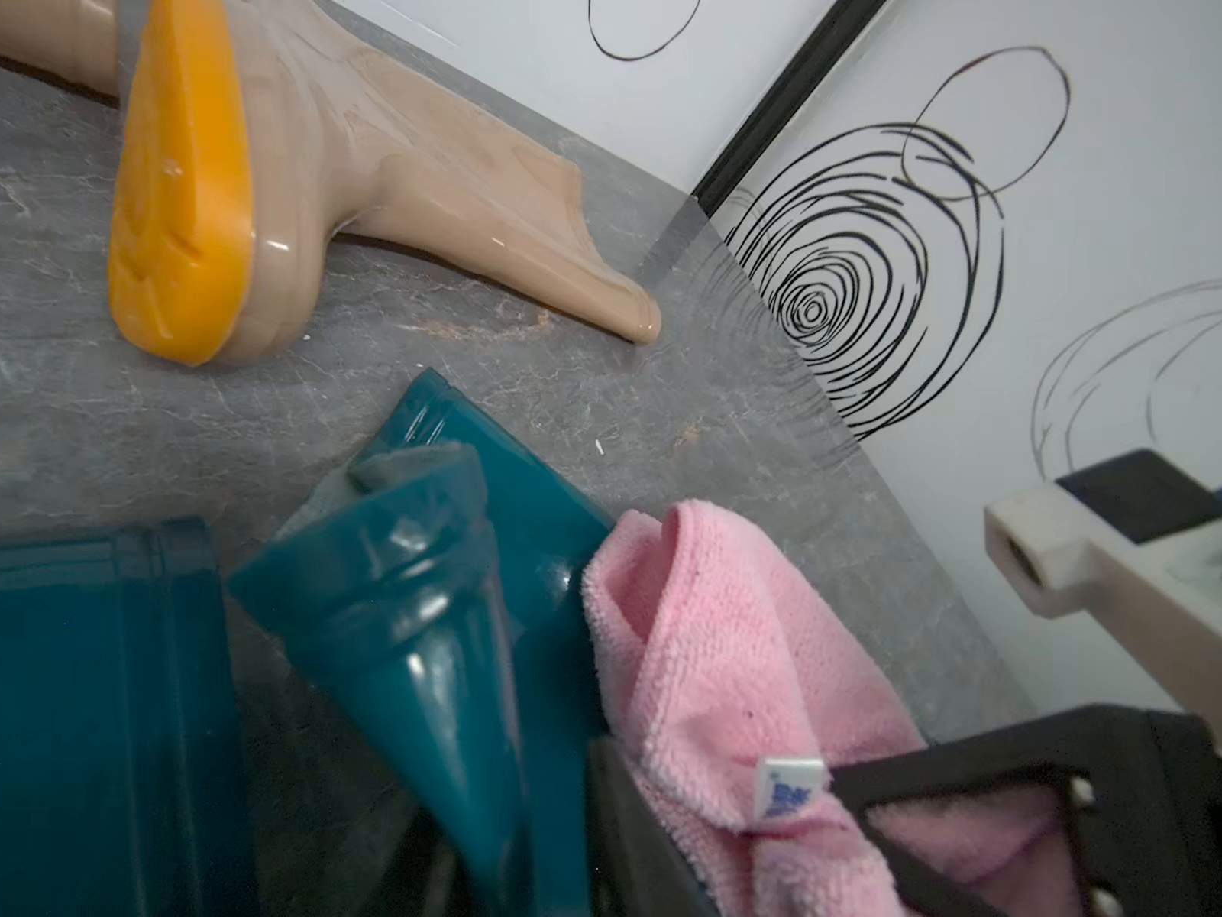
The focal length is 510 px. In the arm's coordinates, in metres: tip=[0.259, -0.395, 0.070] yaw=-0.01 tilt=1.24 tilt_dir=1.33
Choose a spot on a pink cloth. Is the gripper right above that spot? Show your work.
Pink cloth: at (735, 676)
Where the gripper would land: (535, 754)
Gap right in the picture ≈ 0.066 m
Gap up in the picture ≈ 0.026 m
Picture right, in the arm's axes = (cos(yaw), sin(yaw)) = (cos(-0.01), sin(-0.01)) = (1.000, -0.010)
Picture up, in the arm's axes = (-sin(yaw), cos(yaw)) = (0.010, 1.000)
Move = gap right × picture right + gap up × picture up = 0.066 × (1.000, -0.010) + 0.026 × (0.010, 1.000) = (0.066, 0.025) m
Goal = tip + move = (0.259, -0.395) + (0.066, 0.025) = (0.325, -0.370) m
Distance to move = √(0.066² + 0.025²) = 0.071 m
Lined up (within 0.02 m)? 0.071 ≥ 0.02, so no
